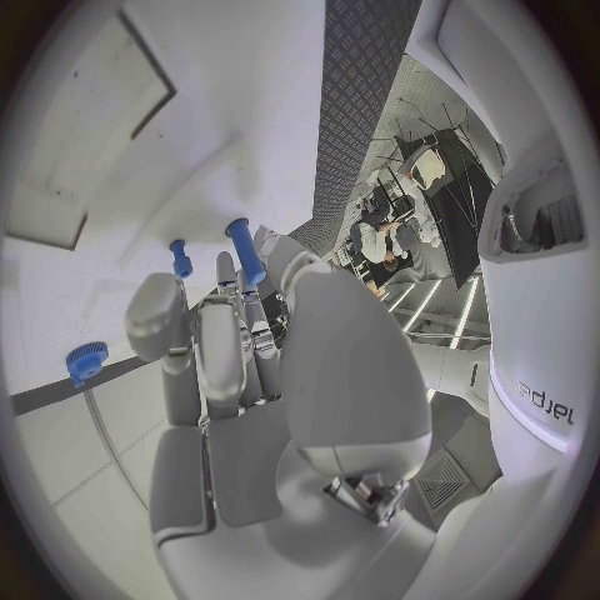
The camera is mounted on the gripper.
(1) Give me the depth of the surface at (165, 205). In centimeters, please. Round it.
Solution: I'd estimate 7 cm.
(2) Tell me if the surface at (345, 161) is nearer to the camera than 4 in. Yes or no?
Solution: No
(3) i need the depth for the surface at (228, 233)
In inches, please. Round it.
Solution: 5 in.
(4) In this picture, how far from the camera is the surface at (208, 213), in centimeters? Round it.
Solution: 10 cm.
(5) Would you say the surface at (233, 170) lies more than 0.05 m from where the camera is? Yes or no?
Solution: Yes
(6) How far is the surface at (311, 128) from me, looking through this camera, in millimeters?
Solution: It's 92 mm away.
